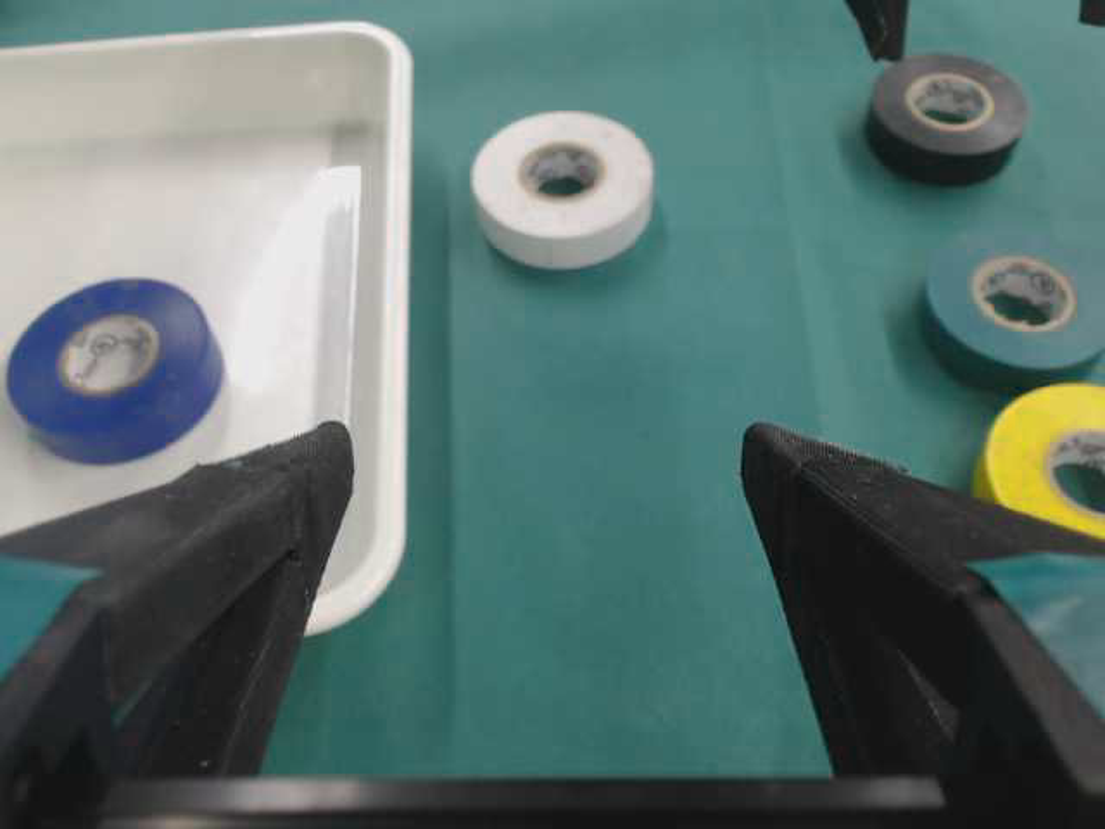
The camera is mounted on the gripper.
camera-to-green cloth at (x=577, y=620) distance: 36.8 centimeters
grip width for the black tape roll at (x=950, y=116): 6.3 centimeters
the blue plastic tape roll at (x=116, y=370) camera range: 41.9 centimeters
